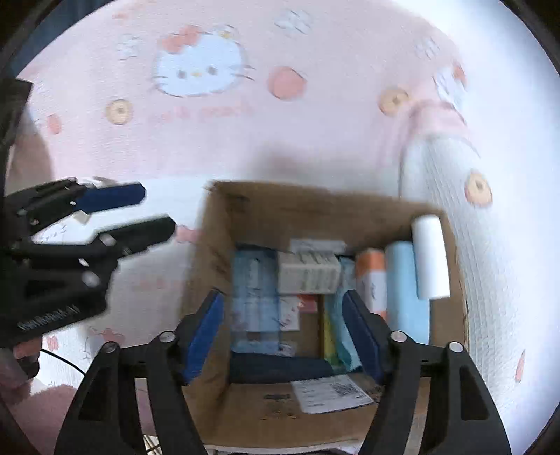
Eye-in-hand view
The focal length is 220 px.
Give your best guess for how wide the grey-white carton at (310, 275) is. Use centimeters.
9.5 centimeters

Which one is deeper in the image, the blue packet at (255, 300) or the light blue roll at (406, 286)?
the blue packet

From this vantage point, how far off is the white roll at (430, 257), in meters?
0.241 meters

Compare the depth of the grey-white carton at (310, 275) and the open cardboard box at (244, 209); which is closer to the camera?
the open cardboard box

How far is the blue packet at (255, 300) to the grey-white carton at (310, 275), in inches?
3.9 inches

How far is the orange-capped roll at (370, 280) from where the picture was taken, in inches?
11.6 inches

